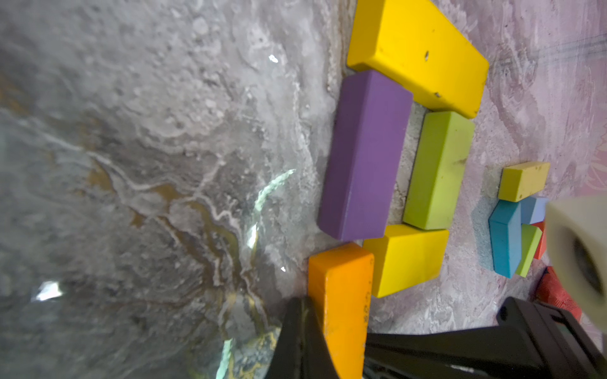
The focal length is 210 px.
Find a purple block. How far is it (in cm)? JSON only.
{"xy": [364, 153], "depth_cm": 8.1}
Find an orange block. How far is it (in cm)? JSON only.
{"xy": [341, 301], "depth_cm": 9.1}
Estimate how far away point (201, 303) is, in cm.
7.4
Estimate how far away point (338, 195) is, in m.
0.085
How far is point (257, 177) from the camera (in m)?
0.076
